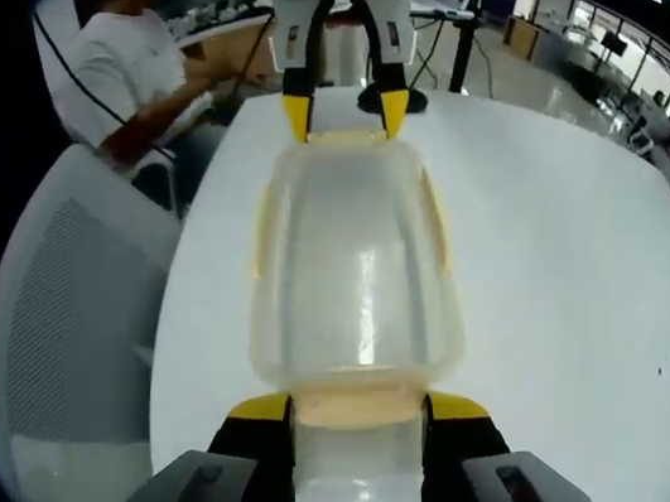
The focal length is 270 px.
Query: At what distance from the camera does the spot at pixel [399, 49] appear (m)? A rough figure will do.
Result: 0.14
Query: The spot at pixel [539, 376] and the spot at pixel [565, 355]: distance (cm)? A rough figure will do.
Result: 4
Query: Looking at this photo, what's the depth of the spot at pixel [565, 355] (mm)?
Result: 158
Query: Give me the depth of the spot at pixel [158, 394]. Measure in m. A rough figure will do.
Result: 0.17
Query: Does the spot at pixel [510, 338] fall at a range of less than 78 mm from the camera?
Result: Nope.
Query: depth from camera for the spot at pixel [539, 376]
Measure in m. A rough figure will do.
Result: 0.15
